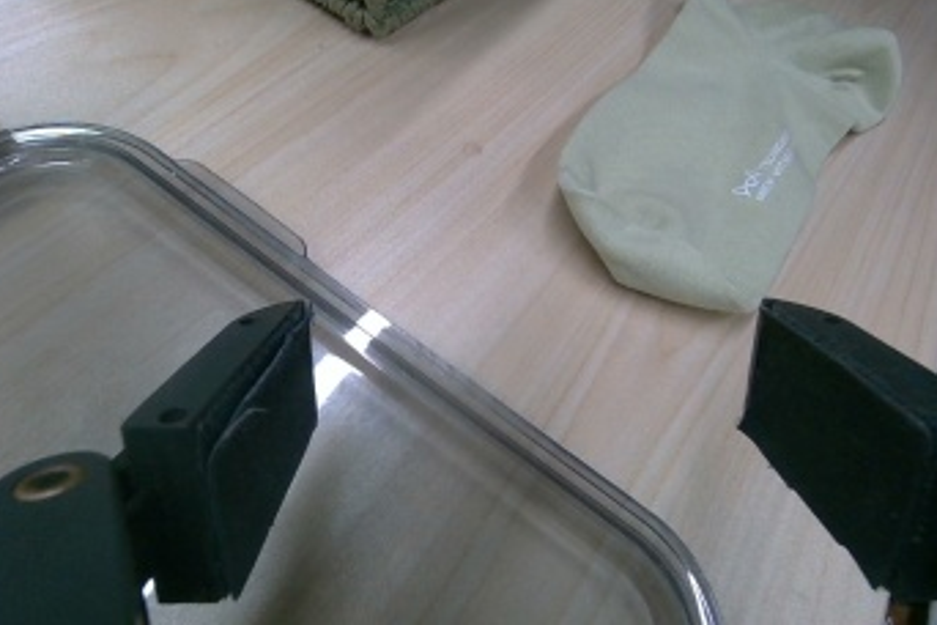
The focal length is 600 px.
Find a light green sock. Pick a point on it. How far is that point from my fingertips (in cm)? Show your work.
Where the fingertips would meet: at (525, 335), depth ≈ 11.4 cm
Light green sock: at (697, 149), depth ≈ 20.3 cm
Ahead = object depth - fingertip depth = 20.3 - 11.4 = 8.9 cm
Right of the fingertips ≈ 6.6 cm
Down from the fingertips ≈ -5.8 cm
Straight-line distance = sqrt(ahead^2 + right^2 + down^2) = sqrt(8.9^2 + 6.6^2 + (-5.8)^2) = 12.5 cm
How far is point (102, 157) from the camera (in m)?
0.151
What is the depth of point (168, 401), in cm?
6.6
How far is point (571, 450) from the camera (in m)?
0.139
